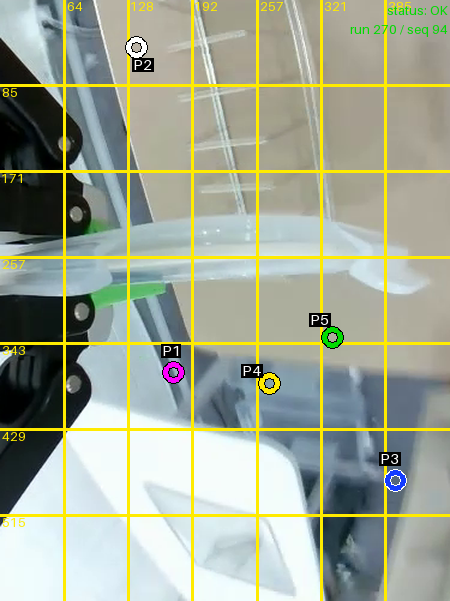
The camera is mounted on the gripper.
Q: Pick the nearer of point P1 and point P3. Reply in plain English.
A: In the depth comparison of point P1 and point P3, the closer one is point P3.
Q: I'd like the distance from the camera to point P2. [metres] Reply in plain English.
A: Measured from the camera, point P2 is 0.38 meters away.
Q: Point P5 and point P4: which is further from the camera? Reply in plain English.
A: Measured from the camera, the farther of point P5 and point P4 is point P4.
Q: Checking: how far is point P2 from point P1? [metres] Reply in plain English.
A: The direct distance between point P2 and point P1 works out to 1.73 meters.
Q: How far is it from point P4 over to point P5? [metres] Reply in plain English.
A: distance from point P4 to point P5 is roughly 1.25 meters
